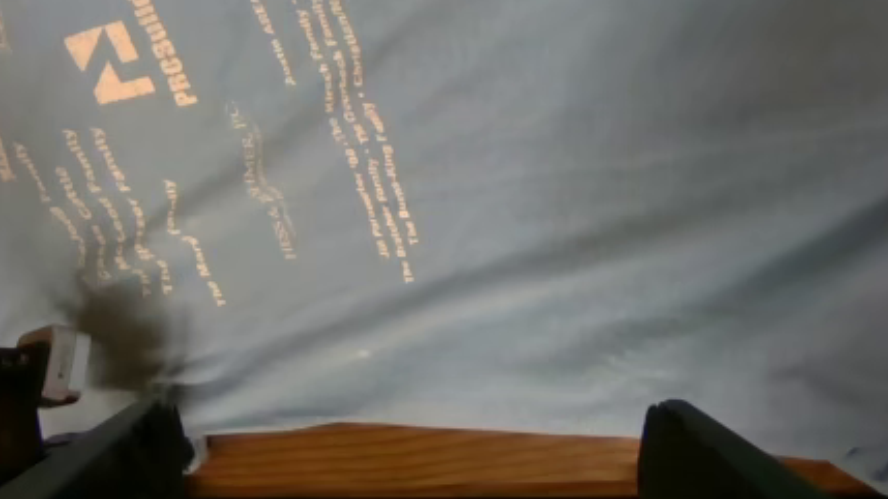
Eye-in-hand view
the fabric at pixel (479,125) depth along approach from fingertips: 18.1 cm
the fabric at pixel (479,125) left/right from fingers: right: 2.6 cm
